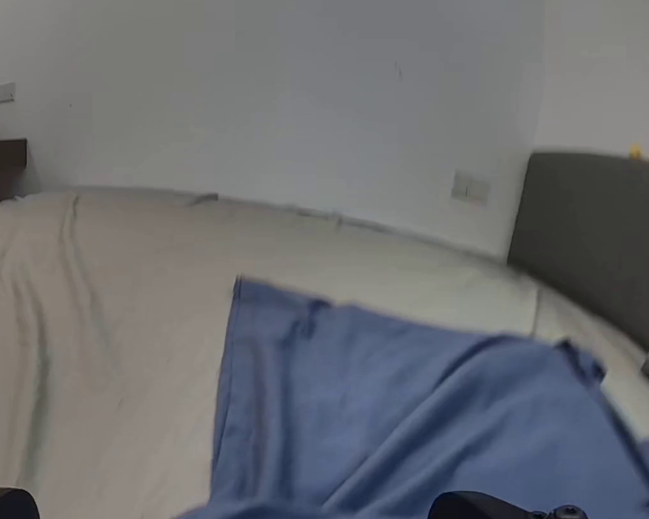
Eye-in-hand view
Point (533, 352) closer than 86 centimeters to the lens? Yes or no?
yes
camera distance: point (319, 447) less than point (104, 86)? Yes or no?
yes
Looking from the camera, how much further away is point (481, 190) than point (51, 426), in cm? Tell me briefly.
I'd say 130 centimeters.
Judging from the image, how far is point (533, 352) from point (379, 212), in cm? Tell me briefly.
Estimated: 105 centimeters.
Depth of point (214, 166) from the viewer, in cm? Tell me briefly.
Point (214, 166) sits about 138 centimeters away.
Let me know the depth of point (379, 212). [cm] Tell me briefly.
The depth is 148 centimeters.
I need the actual distance from point (319, 447) to point (51, 426), not the on-screen one. [cm] Tell me briefly.
The distance is about 20 centimeters.
